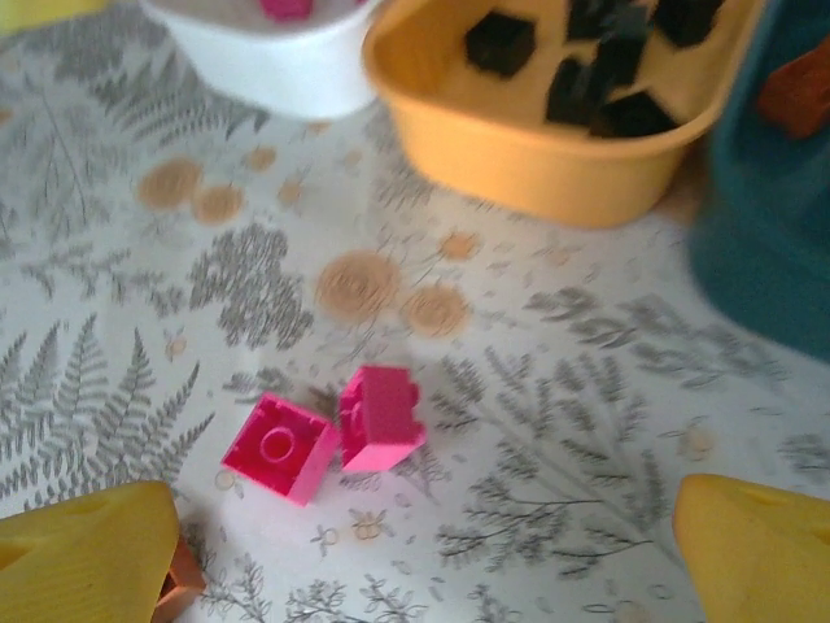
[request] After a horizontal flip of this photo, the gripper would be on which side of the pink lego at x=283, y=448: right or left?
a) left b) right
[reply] a
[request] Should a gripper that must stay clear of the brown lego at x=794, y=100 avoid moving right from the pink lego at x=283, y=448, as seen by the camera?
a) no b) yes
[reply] b
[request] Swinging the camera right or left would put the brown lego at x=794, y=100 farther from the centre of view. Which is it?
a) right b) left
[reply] b
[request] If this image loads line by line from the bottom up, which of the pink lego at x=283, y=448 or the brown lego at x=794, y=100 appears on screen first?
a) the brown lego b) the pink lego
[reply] b
